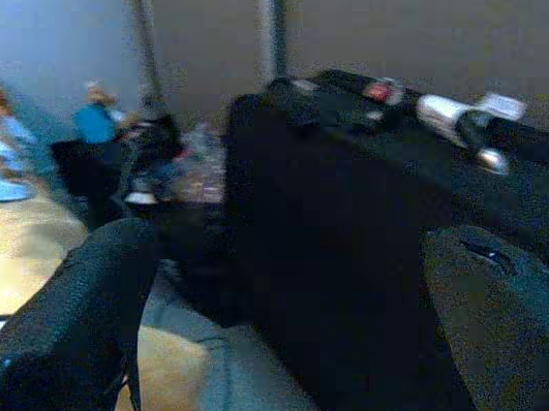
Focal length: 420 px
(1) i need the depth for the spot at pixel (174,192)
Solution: 102.3 centimetres
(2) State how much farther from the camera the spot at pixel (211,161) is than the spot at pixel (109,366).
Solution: 92.1 centimetres
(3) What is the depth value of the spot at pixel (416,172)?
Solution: 44.5 centimetres
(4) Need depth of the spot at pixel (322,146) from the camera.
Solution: 54.8 centimetres
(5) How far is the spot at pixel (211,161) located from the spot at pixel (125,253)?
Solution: 92.7 centimetres
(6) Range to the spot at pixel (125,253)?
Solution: 8.0 centimetres
